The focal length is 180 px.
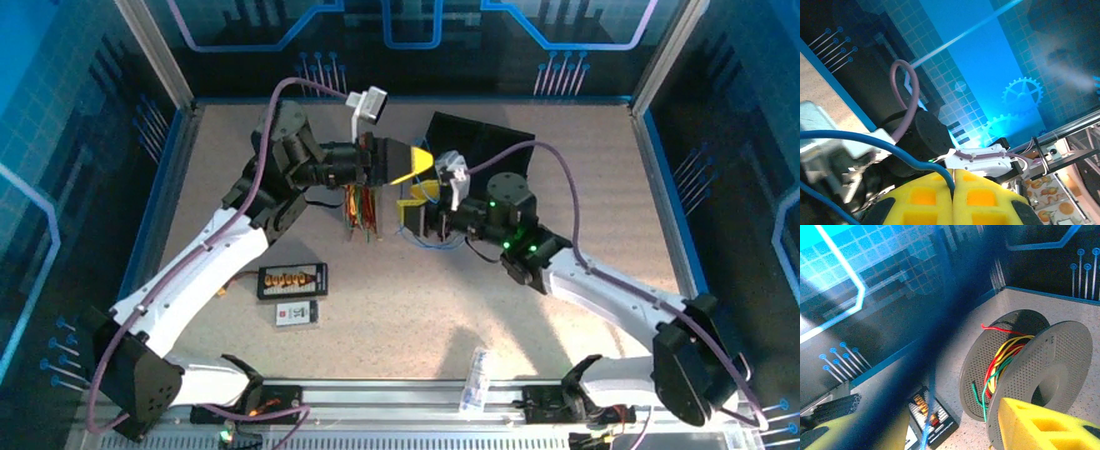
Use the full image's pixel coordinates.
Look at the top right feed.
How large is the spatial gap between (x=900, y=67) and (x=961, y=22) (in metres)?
0.263

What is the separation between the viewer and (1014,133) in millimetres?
772

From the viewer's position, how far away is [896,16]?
59.6 cm

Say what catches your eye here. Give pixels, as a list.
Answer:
- blue cable [917, 163]

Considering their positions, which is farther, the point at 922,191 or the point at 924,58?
the point at 924,58

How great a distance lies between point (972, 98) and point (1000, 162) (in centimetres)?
36.3

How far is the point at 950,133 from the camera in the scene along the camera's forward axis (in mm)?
771

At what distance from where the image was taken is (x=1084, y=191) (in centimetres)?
365.9

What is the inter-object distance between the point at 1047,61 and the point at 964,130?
1.338 feet

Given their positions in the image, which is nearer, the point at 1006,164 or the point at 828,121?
the point at 828,121

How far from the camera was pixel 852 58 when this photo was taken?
0.651 meters

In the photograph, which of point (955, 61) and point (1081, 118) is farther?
point (1081, 118)

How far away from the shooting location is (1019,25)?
60.0cm

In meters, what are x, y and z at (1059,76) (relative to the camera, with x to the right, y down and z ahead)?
(0.404, -0.133, 0.668)

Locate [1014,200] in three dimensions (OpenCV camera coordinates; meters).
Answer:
(0.022, 0.030, 0.062)

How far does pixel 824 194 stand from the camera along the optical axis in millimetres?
148

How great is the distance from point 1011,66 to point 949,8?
287 mm

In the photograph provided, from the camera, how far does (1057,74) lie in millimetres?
667
